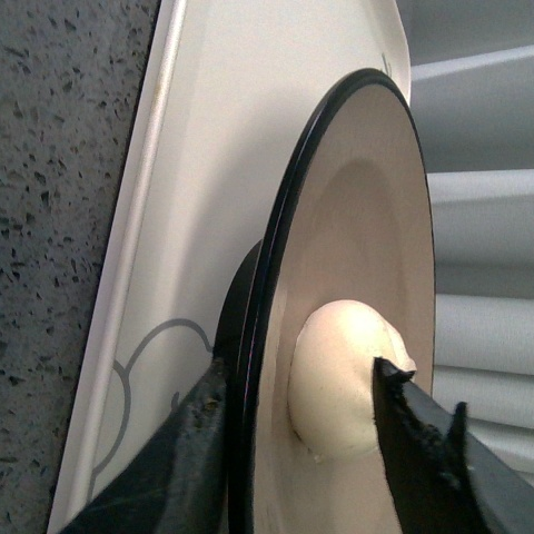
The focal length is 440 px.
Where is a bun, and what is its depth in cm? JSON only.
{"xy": [330, 391], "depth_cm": 14.4}
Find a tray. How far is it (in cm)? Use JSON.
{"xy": [236, 134], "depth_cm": 16.7}
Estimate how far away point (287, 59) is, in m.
0.206
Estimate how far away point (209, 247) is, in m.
0.153
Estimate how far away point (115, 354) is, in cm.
10.8
